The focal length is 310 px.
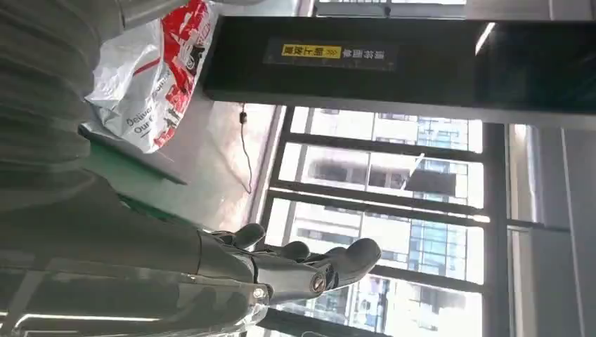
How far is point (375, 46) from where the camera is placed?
447 millimetres

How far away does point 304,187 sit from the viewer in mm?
2847

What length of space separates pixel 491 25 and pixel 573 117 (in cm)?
16.1

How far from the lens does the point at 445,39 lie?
0.428m

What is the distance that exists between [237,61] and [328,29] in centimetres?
15.1

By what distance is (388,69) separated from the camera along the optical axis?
1.422ft

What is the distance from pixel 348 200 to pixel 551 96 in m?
2.378

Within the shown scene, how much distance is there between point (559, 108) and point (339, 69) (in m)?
0.285

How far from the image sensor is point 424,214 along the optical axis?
2.548m

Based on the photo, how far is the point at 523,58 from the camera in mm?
399

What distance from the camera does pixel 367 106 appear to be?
17.41 inches

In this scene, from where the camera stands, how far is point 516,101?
388 mm

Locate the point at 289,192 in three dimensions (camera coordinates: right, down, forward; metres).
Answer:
(-0.085, 0.202, 2.864)

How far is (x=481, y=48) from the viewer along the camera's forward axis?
1.357 feet

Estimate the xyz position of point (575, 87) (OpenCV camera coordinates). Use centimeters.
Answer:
(34.8, -10.5, 37.8)

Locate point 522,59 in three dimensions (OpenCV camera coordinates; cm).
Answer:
(29.7, -14.8, 39.9)

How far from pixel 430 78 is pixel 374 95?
8.0cm

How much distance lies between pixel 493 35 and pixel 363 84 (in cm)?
18.9
